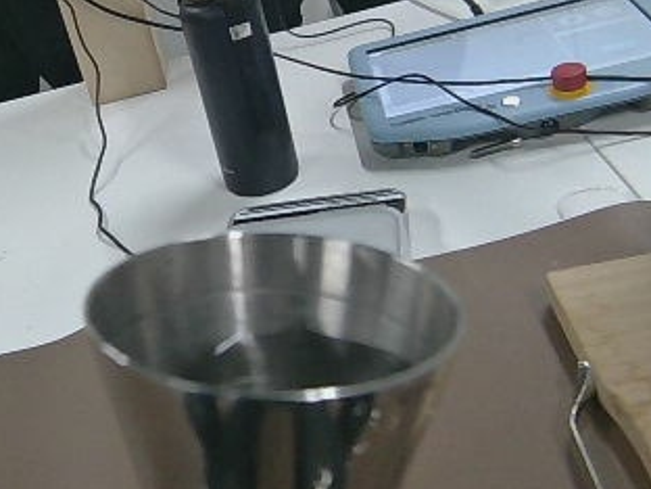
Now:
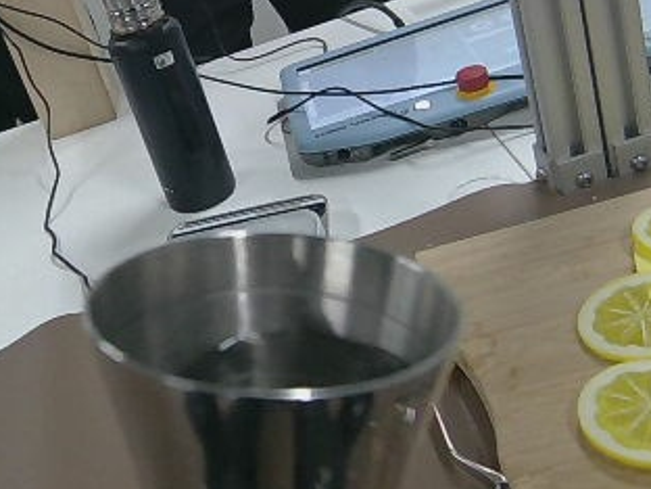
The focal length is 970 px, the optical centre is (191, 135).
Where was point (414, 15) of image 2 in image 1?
[492, 2]
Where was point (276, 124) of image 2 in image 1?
[342, 108]
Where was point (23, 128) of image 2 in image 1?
[65, 91]
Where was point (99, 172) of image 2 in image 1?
[147, 144]
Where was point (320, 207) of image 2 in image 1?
[399, 204]
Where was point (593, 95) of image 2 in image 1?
out of view
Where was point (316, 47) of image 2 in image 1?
[382, 28]
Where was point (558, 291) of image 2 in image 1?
out of view
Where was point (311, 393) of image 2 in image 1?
moved
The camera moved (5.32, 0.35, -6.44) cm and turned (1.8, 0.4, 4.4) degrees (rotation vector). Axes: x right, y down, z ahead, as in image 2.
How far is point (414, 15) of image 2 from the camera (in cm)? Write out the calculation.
Same point in image 1: (492, 2)
Lens distortion: small
Without the rotation = (492, 2) rotated by (-1.8, -0.4, -4.4) degrees = (474, 11)
Disparity in x = 474 − 414 = 60 px
Pixels from centre = 474 − 191 = 283 px
Depth = (focal length × move right − pixels from centre × move ahead) / disparity = (970 × 5.32 − 283 × (-6.44)) / 60 = (5160.4 − (-1822.52)) / 60 = 6982.92 / 60 = 116.4 cm
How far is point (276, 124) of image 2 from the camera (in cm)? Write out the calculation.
Same point in image 1: (342, 108)
Lens distortion: small
Without the rotation = (342, 108) rotated by (-1.8, -0.4, -4.4) degrees = (334, 127)
Disparity in x = 334 − 276 = 58 px
Pixels from centre = 334 − 191 = 143 px
Depth = (focal length × move right − pixels from centre × move ahead) / disparity = (970 × 5.32 − 143 × (-6.44)) / 58 = (5160.4 − (-920.92)) / 58 = 6081.32 / 58 = 104.9 cm
